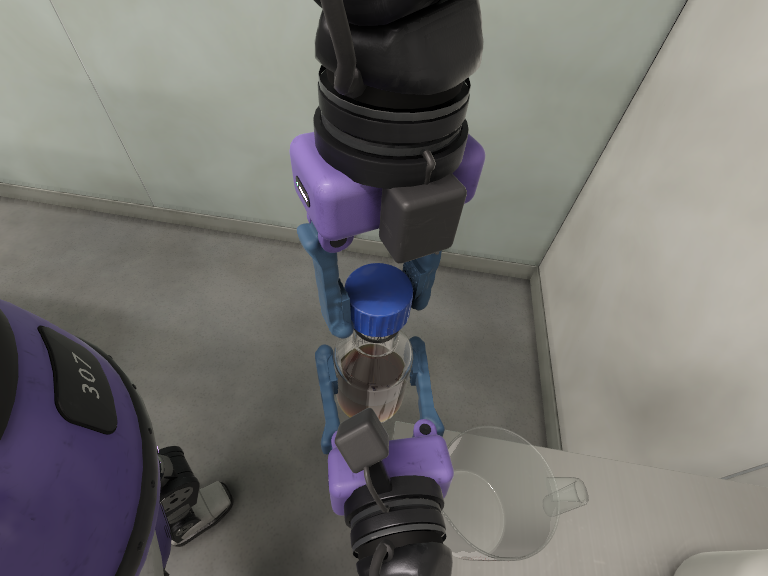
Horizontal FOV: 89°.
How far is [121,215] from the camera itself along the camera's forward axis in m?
2.07

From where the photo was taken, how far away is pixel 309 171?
168 millimetres

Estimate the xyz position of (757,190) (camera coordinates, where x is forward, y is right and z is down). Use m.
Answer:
(0.738, 0.707, -0.185)

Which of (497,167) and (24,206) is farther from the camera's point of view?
(24,206)

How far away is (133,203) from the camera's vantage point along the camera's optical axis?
6.509ft

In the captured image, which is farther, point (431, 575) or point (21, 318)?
point (21, 318)

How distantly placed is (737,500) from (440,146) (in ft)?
2.22

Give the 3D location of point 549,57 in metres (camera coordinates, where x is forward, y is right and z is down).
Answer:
(1.205, 0.512, -0.713)

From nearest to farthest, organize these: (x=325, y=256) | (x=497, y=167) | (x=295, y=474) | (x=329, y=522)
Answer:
(x=325, y=256), (x=329, y=522), (x=295, y=474), (x=497, y=167)

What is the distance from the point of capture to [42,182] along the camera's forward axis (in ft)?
6.49

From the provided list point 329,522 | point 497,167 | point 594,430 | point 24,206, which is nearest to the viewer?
point 594,430

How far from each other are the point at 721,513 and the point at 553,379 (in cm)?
102.4

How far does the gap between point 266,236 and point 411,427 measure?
1657 mm

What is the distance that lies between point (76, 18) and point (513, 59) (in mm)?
1480

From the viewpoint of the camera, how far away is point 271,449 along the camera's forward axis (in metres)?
1.38

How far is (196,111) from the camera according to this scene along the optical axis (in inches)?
60.48

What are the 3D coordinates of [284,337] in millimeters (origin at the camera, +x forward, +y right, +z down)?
(1666, -426, 212)

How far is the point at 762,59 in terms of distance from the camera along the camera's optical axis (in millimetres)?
775

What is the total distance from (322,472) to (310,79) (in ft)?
4.50

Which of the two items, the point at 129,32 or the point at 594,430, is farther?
the point at 129,32

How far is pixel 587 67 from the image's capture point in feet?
3.97

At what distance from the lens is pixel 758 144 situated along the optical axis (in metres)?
0.75

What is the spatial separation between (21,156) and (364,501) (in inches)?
97.73
